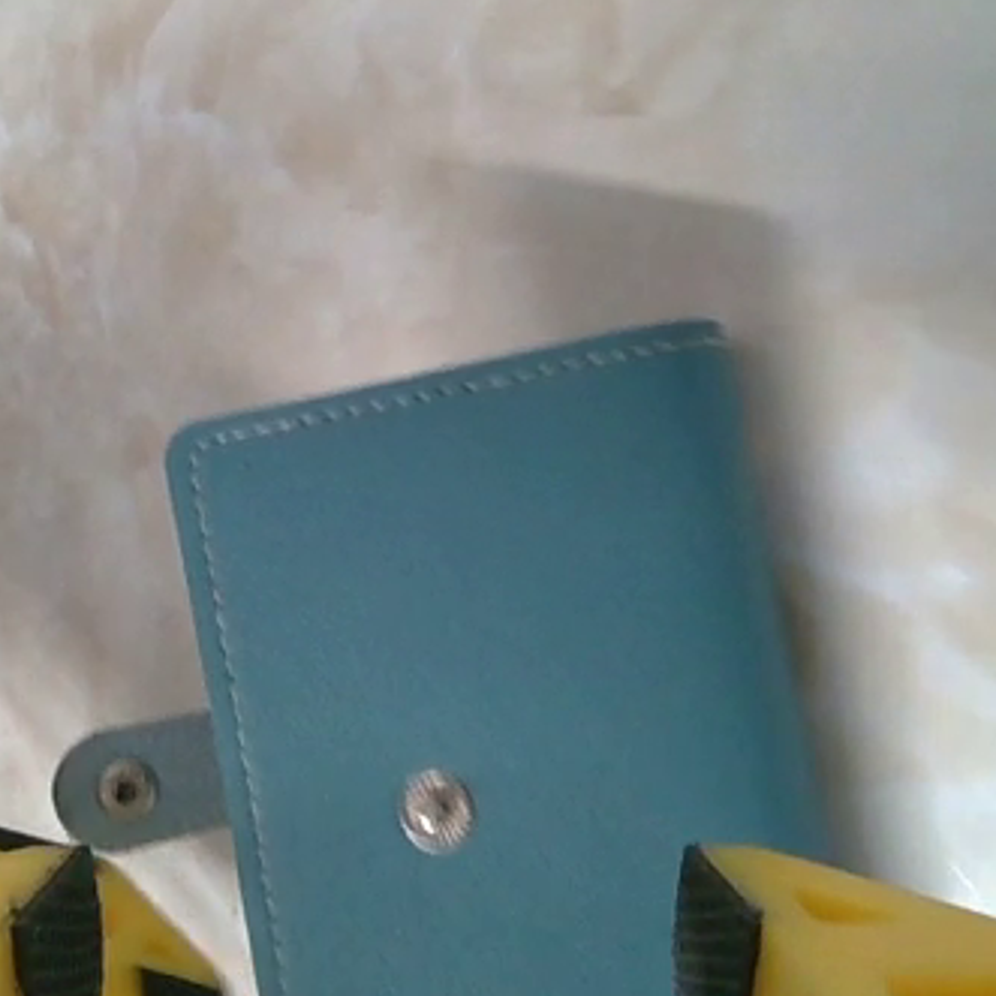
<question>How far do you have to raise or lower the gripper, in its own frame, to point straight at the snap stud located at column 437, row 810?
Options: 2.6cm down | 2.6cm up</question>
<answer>2.6cm down</answer>
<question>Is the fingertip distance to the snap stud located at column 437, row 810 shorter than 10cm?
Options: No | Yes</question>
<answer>Yes</answer>
